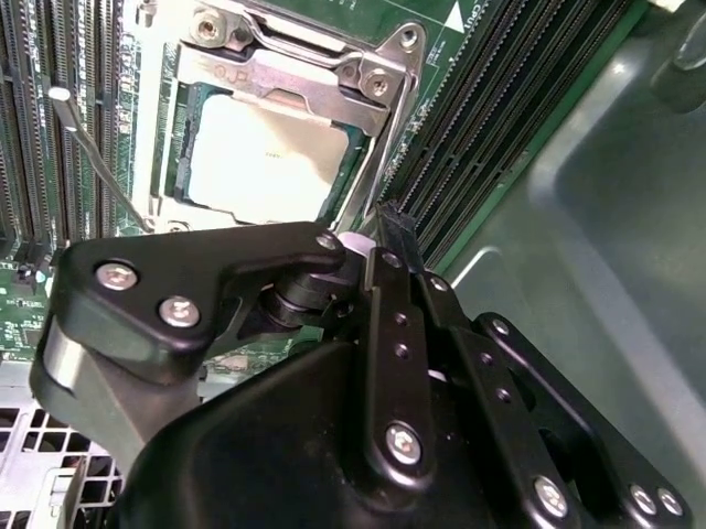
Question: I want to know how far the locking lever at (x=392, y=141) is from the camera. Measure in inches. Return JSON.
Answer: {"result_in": 5.5}

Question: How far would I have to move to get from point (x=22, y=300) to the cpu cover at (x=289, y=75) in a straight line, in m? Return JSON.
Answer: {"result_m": 0.145}

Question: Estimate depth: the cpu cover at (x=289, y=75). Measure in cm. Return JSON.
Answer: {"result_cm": 11.6}

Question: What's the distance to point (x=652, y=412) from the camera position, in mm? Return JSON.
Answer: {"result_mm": 110}

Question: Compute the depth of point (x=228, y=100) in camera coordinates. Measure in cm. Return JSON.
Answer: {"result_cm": 11.8}

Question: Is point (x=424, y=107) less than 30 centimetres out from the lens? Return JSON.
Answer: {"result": true}

